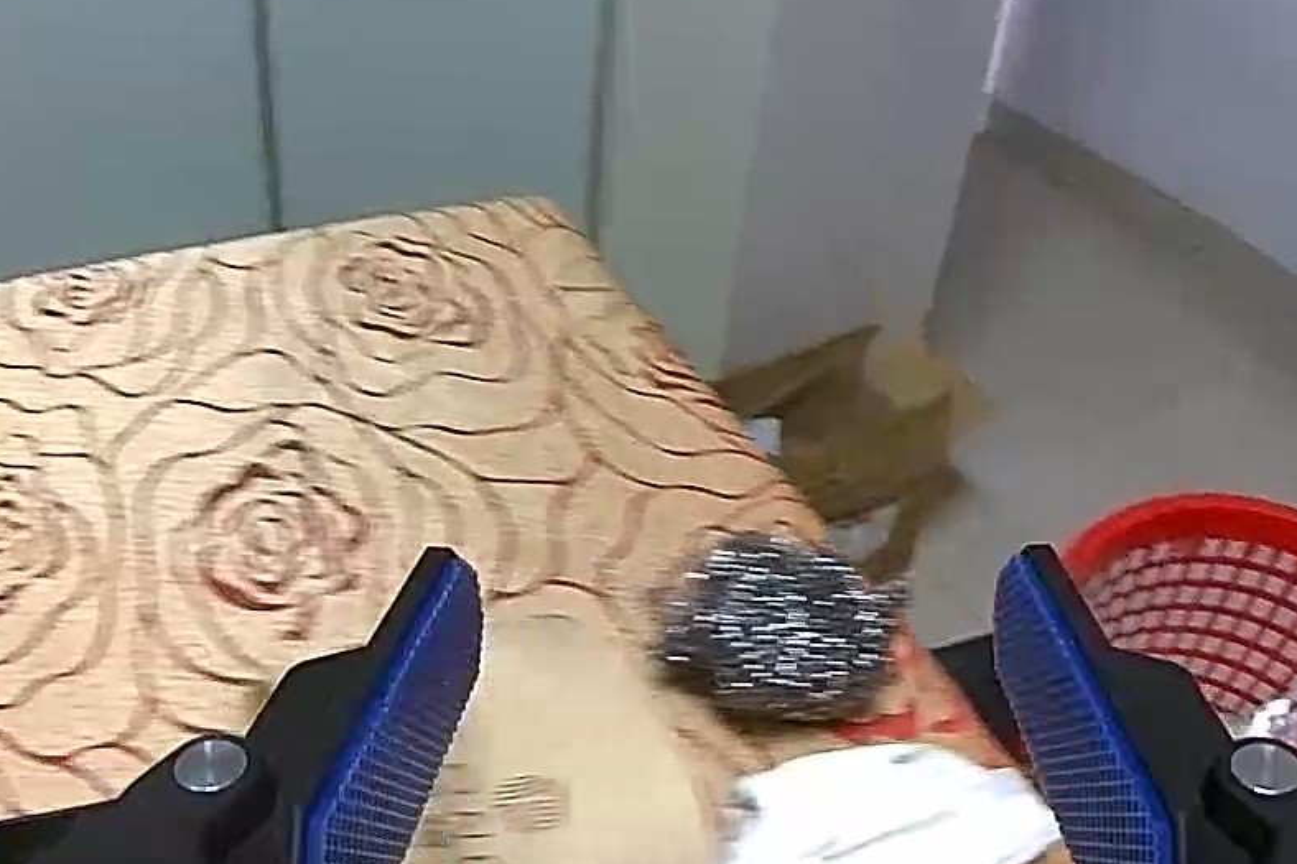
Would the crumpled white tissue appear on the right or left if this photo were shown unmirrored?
right
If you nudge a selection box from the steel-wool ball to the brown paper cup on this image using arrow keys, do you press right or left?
left
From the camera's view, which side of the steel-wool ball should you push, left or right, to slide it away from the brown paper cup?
left
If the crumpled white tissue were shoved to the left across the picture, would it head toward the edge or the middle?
the middle
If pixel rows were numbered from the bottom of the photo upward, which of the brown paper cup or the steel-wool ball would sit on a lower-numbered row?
the brown paper cup
